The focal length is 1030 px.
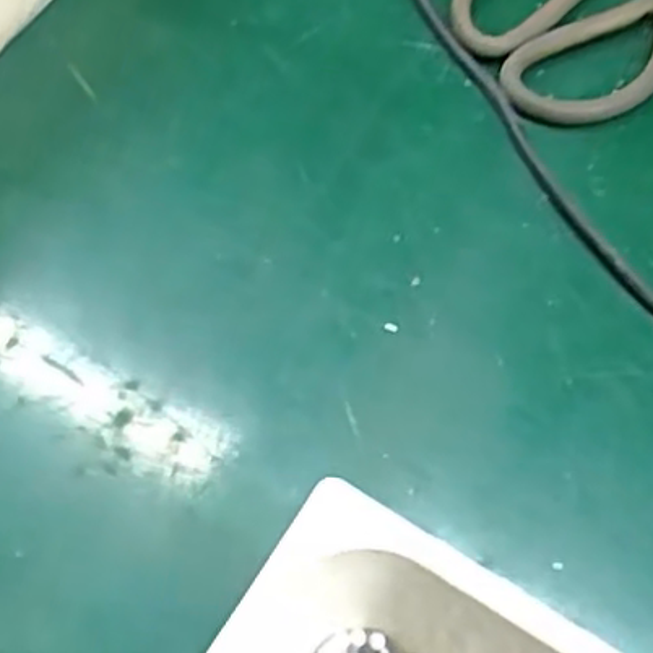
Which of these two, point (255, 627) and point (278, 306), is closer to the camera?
point (255, 627)

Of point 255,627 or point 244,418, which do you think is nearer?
point 255,627

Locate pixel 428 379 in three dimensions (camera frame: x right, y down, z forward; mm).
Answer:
(44, 23, 445)

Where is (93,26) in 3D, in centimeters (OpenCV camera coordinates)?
(-11.8, -15.1, 51.4)

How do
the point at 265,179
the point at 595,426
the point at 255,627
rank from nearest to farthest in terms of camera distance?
the point at 255,627 < the point at 595,426 < the point at 265,179

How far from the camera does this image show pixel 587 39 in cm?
49.4

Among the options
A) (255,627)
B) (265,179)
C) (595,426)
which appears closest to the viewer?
(255,627)

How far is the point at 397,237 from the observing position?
0.465 meters

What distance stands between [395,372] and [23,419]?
0.530 ft

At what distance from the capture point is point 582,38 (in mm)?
494

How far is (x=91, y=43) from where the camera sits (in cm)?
51.0

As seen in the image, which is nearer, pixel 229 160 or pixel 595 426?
pixel 595 426

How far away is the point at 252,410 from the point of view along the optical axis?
44.7cm

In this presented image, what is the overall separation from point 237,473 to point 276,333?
0.207ft

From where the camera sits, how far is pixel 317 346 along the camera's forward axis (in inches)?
17.82

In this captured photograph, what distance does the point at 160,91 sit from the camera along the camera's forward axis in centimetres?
50.0

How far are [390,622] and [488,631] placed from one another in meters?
0.035

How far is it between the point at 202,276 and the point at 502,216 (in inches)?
5.47

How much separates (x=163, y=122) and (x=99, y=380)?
131 mm

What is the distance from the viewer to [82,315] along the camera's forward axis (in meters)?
0.464

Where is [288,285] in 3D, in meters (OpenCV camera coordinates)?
(-0.017, -0.019, 0.462)

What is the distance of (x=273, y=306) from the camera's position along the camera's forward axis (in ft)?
1.504

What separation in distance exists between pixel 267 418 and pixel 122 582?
88 millimetres
